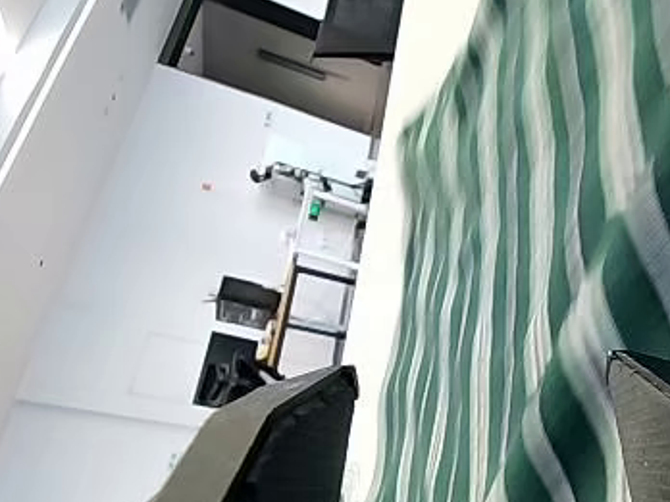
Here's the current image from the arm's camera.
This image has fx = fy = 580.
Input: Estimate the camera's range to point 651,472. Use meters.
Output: 0.07
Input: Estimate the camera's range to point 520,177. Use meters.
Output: 0.21
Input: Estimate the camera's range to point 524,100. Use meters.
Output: 0.22
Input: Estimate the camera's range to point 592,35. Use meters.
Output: 0.17
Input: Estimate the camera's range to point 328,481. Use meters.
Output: 0.08
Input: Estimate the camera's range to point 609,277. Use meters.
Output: 0.11
